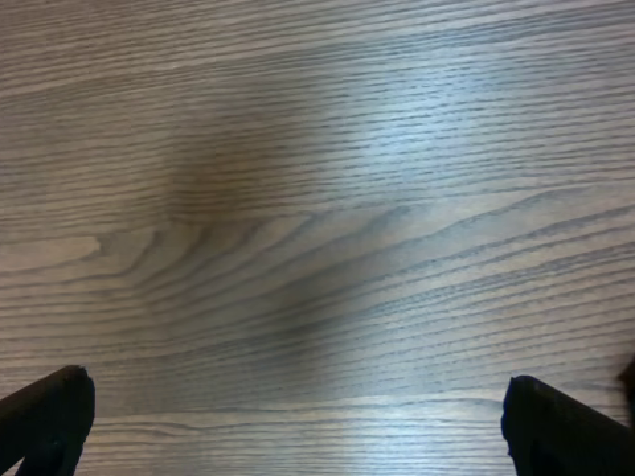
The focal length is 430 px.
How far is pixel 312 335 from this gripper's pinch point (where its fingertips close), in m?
0.17

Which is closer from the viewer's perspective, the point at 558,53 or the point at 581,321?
the point at 558,53

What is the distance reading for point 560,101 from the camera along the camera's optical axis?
9.18 inches

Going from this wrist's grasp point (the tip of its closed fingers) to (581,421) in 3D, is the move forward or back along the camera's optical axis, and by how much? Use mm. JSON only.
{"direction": "back", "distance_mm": 22}

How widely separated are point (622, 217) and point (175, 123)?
10.12 inches

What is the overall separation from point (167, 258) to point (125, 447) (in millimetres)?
139

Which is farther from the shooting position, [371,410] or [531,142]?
[371,410]

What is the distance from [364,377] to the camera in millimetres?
269

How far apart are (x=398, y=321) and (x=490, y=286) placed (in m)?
0.06

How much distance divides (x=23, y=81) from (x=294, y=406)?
0.832 feet

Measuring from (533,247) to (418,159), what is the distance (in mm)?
84

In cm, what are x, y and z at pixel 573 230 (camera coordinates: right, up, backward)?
(14.5, 0.4, -24.7)

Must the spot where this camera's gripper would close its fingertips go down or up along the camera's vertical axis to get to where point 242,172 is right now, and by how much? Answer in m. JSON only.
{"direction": "up", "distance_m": 0.071}

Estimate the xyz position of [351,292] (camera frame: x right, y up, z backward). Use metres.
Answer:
(0.020, -0.033, -0.258)

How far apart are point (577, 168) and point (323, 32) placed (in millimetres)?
157

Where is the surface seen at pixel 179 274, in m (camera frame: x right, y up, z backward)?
(-0.084, -0.022, -0.259)

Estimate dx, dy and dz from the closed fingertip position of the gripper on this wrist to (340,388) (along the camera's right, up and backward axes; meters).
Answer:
(0.019, -0.061, -0.176)

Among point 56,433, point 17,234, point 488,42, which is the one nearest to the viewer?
point 56,433

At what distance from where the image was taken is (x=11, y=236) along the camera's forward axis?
0.26 metres

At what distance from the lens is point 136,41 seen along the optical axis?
23.3 cm

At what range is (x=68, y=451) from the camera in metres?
0.08

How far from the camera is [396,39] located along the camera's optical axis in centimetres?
22.9

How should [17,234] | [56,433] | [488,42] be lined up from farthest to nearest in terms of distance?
[17,234]
[488,42]
[56,433]

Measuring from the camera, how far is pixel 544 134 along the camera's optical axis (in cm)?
23.7

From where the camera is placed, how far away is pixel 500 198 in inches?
9.62

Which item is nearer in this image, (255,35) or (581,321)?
(255,35)

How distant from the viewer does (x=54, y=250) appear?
258 millimetres
